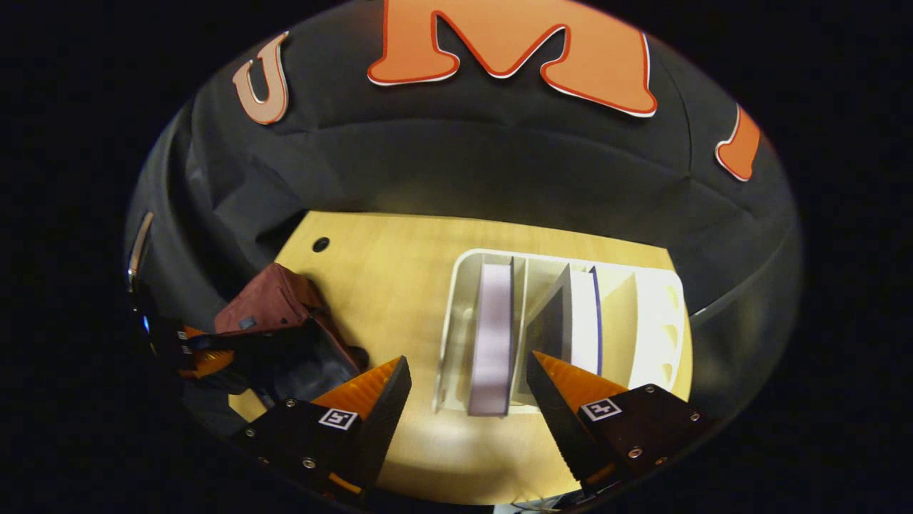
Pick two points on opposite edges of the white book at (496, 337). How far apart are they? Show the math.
Real span ≈ 2.9 cm
Edges: (475, 336), (512, 339)
Span in the image = √((512 − 475)² + (339 − 336)²) = 37 px
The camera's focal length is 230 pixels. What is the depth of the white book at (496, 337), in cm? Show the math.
Distance = focal length × real span ÷ span in the image = 230 × 2.9 ÷ 37 = 18.0 cm
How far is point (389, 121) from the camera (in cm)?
26.8
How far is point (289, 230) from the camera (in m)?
0.591
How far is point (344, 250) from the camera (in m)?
0.512
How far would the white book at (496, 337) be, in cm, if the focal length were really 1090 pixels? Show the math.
Distance = focal length × real span ÷ span in the image = 1090 × 2.9 ÷ 37 = 85.4 cm
